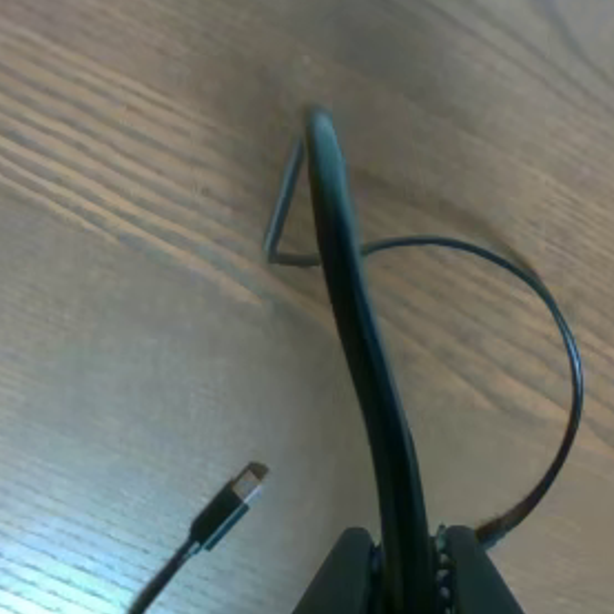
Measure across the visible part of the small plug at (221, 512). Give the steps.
Actual span ≈ 4.7 cm
Edge pixels: (195, 542), (264, 467)
Span in the image = √((264 − 195)² + (542 − 467)²) = 102 px
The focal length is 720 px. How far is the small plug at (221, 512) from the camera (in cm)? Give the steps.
Depth = focal length × actual span ÷ span in the image = 720 × 4.7 ÷ 102 = 33.2 cm
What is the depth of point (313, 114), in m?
0.384
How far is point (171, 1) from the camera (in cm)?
37.5
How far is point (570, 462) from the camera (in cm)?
40.7
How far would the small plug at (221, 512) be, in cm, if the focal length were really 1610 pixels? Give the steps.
Depth = focal length × actual span ÷ span in the image = 1610 × 4.7 ÷ 102 = 74.2 cm
